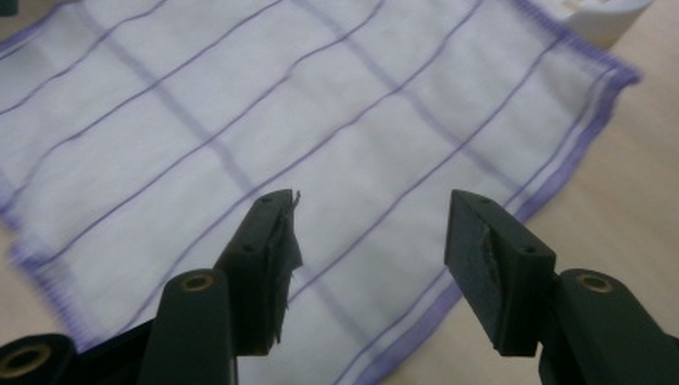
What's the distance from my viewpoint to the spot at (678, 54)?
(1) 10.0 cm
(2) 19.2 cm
(2)
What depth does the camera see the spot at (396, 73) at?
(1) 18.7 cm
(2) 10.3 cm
(1)
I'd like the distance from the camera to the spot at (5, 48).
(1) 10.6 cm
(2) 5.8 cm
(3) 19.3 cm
(3)
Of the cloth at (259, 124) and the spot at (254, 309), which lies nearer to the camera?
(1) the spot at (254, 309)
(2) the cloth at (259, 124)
(1)
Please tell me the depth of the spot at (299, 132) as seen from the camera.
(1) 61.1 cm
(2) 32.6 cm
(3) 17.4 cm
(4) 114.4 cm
(3)
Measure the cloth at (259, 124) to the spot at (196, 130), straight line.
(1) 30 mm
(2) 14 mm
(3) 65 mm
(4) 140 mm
(1)
